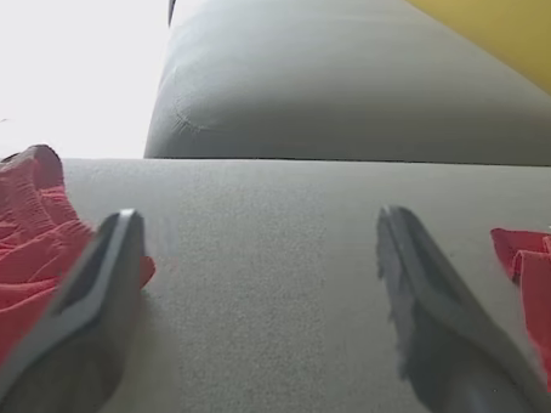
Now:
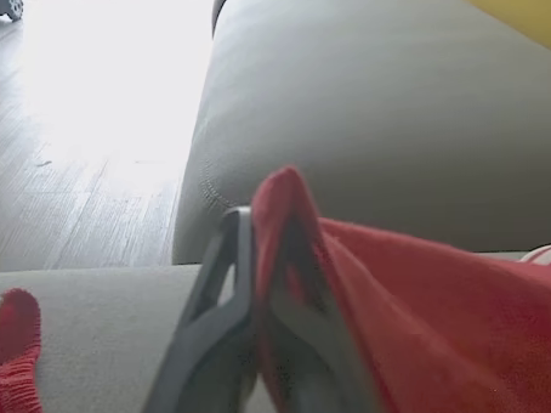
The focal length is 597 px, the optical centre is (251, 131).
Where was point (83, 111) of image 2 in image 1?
[37, 77]
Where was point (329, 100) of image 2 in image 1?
[281, 56]
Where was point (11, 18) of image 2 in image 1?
out of view
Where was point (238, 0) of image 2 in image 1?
out of view
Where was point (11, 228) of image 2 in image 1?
out of view
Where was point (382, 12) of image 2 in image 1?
out of view
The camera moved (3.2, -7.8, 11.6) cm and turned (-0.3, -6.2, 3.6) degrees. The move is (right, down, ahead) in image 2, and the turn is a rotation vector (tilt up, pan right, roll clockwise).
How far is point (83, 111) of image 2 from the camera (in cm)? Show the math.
In image 1: (37, 77)
Lens distortion: small
Corrected for the turn = (37, 77) rotated by (0.3, 6.2, -3.6) degrees = (104, 87)
Shift in y = 87 - 111 = -24 px
Pixels from centre = 87 - 131 = -44 px
Depth = (focal length * move down - pixels from centre * move ahead) / shift = (597 * (-7.8) - (-44) * 11.6) / (-24) = (-4656.6 - (-510.4)) / (-24) = -4146.2 / (-24) = 172.8 cm
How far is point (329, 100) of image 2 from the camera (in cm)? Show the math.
In image 1: (281, 56)
Lens distortion: small
Corrected for the turn = (281, 56) rotated by (0.3, 6.2, -3.6) degrees = (341, 48)
Shift in y = 48 - 100 = -52 px
Pixels from centre = 48 - 131 = -83 px
Depth = (focal length * move down - pixels from centre * move ahead) / shift = (597 * (-7.8) - (-83) * 11.6) / (-52) = (-4656.6 - (-962.8)) / (-52) = -3693.8 / (-52) = 71.0 cm
